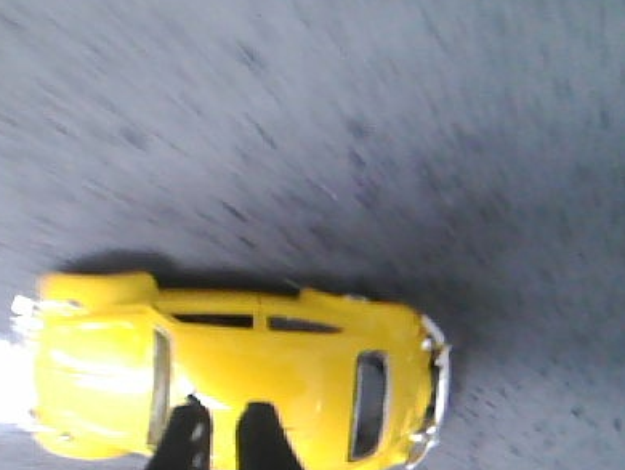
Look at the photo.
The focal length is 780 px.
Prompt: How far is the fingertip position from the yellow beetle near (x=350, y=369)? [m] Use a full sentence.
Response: The yellow beetle near (x=350, y=369) sits 0.078 m from the gripper's fingertips.

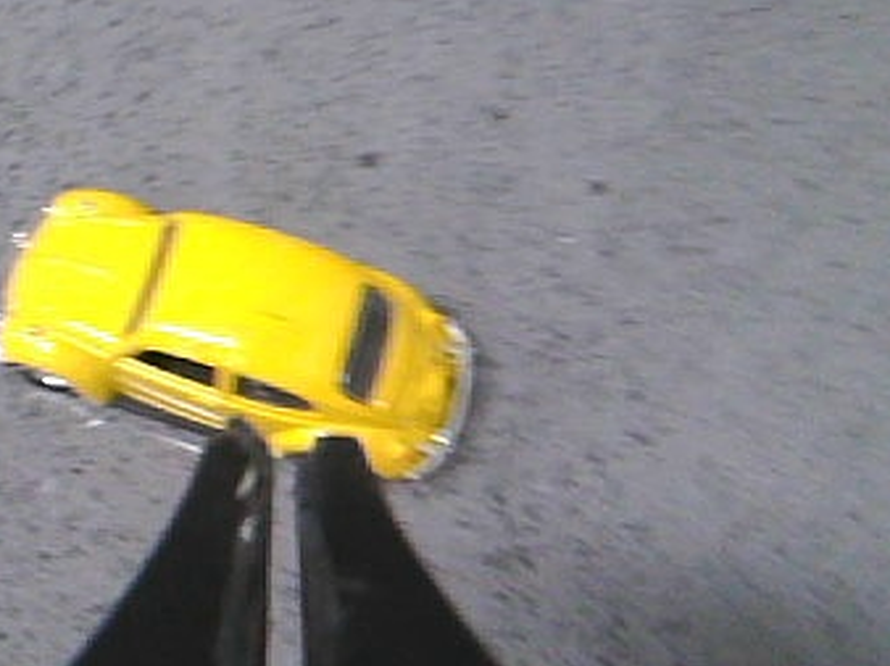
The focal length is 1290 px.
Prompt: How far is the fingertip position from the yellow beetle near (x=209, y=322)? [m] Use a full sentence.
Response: The yellow beetle near (x=209, y=322) sits 0.161 m from the gripper's fingertips.

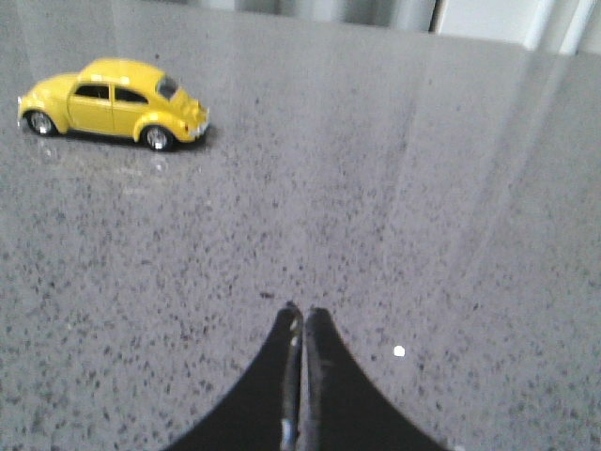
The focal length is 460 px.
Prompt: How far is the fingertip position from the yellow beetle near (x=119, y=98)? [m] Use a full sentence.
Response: The yellow beetle near (x=119, y=98) sits 0.208 m from the gripper's fingertips.

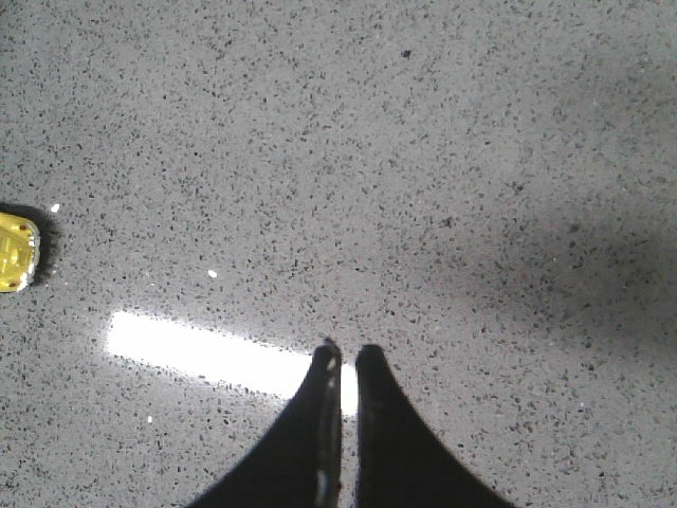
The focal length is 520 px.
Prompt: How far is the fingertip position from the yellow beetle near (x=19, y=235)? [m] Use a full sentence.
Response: The yellow beetle near (x=19, y=235) sits 0.251 m from the gripper's fingertips.

